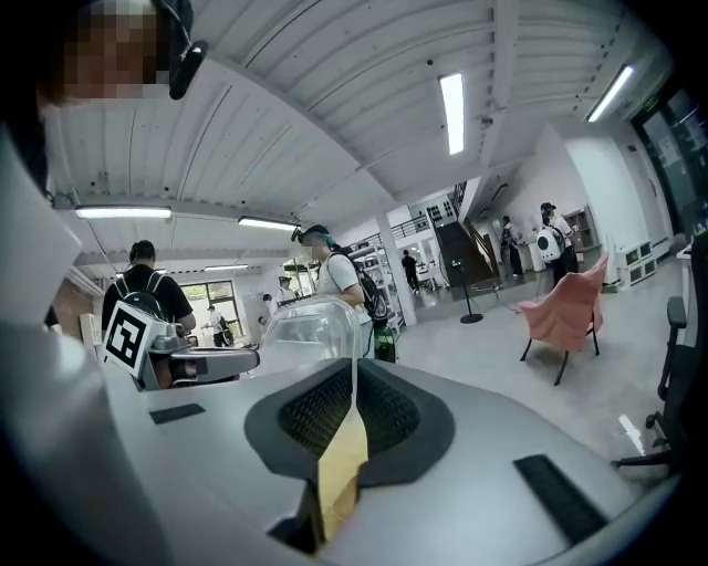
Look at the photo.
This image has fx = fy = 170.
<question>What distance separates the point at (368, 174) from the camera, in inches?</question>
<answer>Somewhere near 89.6 in.</answer>
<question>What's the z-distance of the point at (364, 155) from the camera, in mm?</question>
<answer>It's roughly 2105 mm from the lens.</answer>
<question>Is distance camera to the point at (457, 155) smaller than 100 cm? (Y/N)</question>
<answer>N</answer>
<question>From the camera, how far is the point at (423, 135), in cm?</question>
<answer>Somewhere near 181.2 cm.</answer>
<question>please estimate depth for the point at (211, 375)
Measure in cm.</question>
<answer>13.3 cm or so.</answer>
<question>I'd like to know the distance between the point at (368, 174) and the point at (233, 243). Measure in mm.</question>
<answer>I'd say 3604 mm.</answer>
